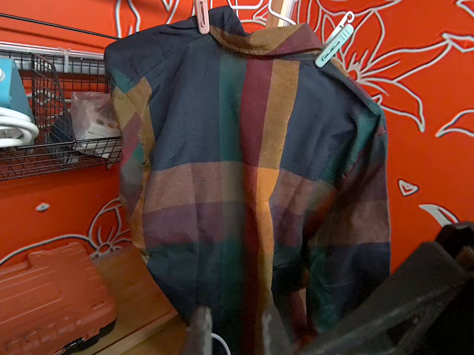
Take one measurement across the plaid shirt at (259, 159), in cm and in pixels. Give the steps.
Actual size ~ 36.0 cm
Edge pixels: (133, 243), (363, 92)
Apparent size = sqrt((363 - 133)**2 + (243 - 92)**2) = 275 px
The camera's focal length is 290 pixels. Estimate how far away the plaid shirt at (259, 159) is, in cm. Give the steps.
Distance from the camera = focal length * actual size / apparent size = 290 * 36.0 / 275 = 38.0 cm
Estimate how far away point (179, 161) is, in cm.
37.8
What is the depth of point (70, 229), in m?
0.587
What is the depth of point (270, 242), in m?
0.374
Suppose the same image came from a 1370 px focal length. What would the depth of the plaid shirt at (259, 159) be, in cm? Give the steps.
Distance from the camera = focal length * actual size / apparent size = 1370 * 36.0 / 275 = 179.3 cm
